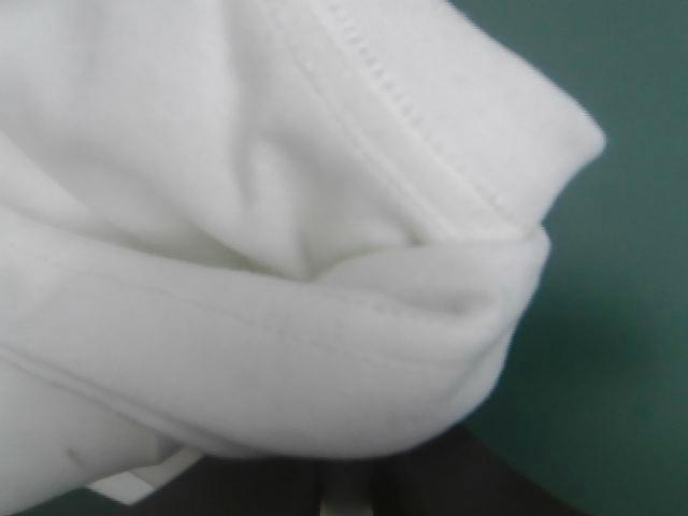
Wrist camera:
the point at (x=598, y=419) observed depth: 0.120 m
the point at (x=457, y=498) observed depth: 0.063 m
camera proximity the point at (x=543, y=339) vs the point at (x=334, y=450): the point at (x=334, y=450)
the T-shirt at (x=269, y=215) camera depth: 0.100 m
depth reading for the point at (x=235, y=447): 0.075 m
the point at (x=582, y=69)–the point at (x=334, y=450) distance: 0.088 m
